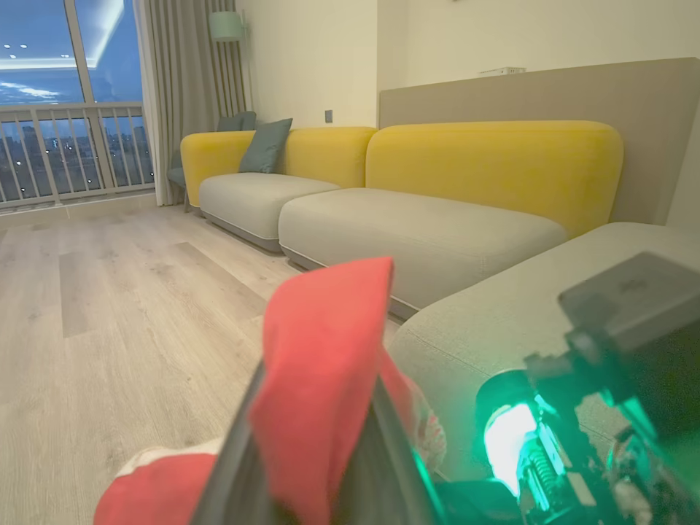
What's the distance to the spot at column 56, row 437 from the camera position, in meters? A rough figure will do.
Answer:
Roughly 0.83 m from the viewpoint.
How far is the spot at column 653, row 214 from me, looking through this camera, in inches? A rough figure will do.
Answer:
I'd say 51 in.
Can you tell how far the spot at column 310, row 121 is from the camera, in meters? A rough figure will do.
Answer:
Its depth is about 2.91 m.
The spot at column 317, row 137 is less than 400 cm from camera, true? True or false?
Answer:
true
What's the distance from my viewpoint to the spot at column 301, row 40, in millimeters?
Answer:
I'd say 2749 mm.
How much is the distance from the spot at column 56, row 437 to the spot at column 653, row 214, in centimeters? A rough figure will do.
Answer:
That's roughly 197 cm.
